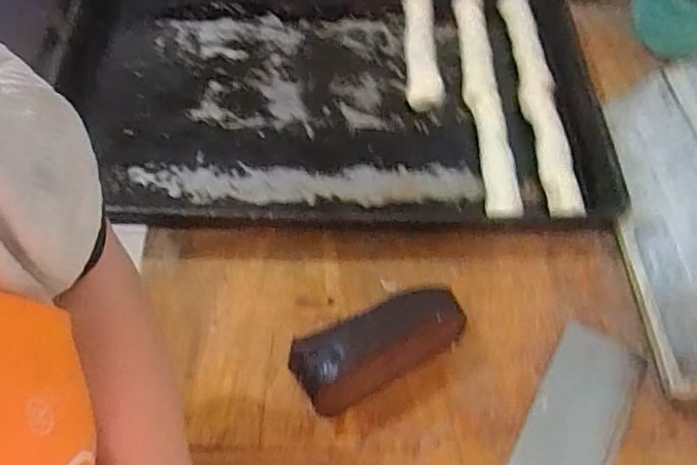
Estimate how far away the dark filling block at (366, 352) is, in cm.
51.5
